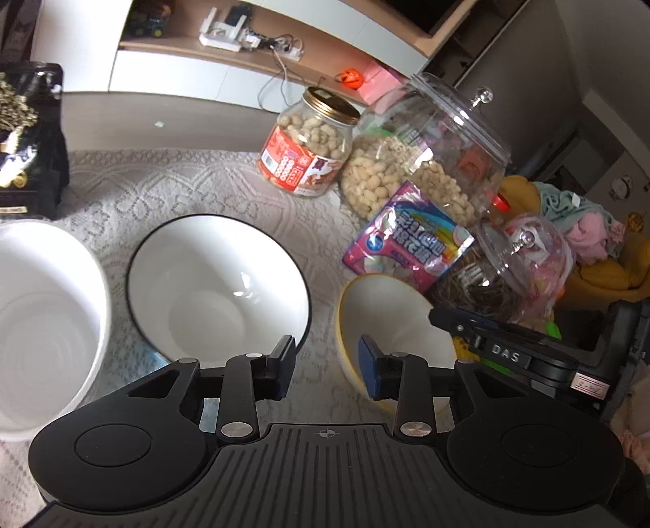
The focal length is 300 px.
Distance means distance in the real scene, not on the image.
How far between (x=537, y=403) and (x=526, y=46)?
335.5 cm

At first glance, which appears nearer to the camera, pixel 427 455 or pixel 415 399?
pixel 427 455

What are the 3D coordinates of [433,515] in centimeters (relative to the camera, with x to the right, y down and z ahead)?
(1.8, 4.1, 3.6)

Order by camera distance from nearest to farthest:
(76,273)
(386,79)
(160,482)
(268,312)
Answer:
1. (160,482)
2. (76,273)
3. (268,312)
4. (386,79)

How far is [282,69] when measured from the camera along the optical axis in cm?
139.8

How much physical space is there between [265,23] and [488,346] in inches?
74.87

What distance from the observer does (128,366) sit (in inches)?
7.68

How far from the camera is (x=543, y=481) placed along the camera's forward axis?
3.6cm

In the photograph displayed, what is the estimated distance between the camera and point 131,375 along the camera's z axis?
0.19 meters

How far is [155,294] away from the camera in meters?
0.21

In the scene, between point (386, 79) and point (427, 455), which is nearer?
point (427, 455)

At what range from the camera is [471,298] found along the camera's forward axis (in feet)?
1.21

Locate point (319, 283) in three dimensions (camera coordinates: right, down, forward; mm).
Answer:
(-8, 19, 361)

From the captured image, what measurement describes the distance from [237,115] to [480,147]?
4.362ft

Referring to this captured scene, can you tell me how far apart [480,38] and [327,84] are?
130.2 centimetres

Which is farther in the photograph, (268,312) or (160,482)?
(268,312)

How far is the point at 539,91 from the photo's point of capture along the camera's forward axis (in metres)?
2.43

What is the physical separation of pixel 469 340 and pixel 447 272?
18.9 centimetres

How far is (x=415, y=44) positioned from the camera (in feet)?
5.28

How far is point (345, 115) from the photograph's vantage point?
14.95 inches

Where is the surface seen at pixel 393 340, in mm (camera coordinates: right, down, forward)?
(74, 79, 322)

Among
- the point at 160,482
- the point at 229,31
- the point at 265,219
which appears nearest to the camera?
the point at 160,482

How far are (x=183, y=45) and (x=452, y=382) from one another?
64.32 inches
